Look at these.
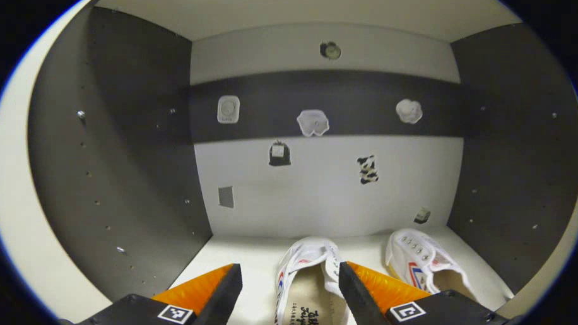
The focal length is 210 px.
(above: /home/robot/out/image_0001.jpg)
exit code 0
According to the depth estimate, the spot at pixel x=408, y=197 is 31 cm from the camera.
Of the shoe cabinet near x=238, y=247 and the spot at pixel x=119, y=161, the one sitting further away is the shoe cabinet near x=238, y=247.
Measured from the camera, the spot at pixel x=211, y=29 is 26 cm away.
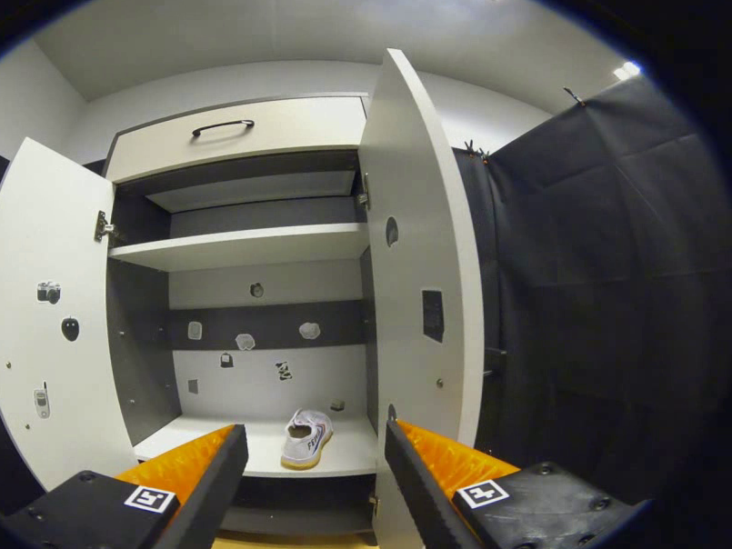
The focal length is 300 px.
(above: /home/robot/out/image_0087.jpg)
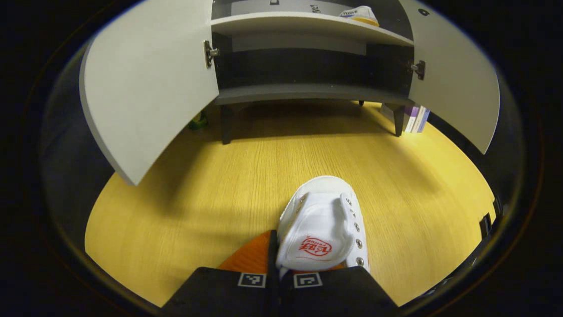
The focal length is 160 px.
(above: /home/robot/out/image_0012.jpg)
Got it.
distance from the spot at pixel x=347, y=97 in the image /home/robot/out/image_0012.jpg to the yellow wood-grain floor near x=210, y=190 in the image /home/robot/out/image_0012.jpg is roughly 33 cm
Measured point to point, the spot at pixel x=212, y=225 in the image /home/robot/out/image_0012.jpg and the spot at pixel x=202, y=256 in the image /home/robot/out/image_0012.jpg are 6 cm apart.
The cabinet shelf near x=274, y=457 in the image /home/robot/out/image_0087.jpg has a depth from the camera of 41 cm.
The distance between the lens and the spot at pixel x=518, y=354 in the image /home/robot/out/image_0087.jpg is 96 cm.
